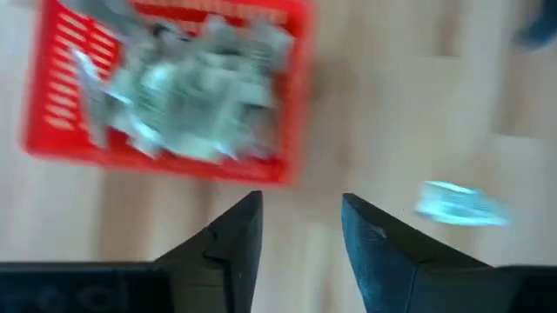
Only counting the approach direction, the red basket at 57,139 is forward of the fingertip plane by 2.3 inches.
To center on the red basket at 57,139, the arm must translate left.
